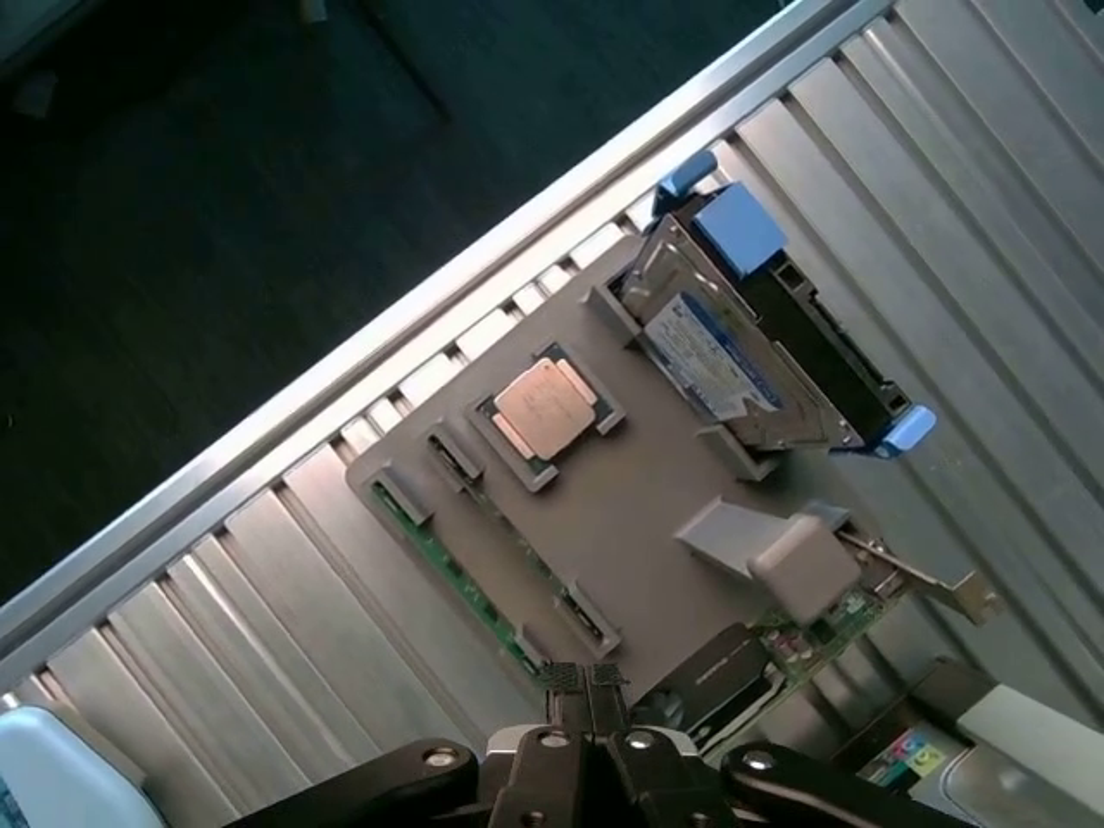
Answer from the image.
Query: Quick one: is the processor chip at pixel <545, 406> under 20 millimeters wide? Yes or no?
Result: No
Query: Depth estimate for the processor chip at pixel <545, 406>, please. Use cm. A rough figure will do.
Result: Approx. 35 centimeters
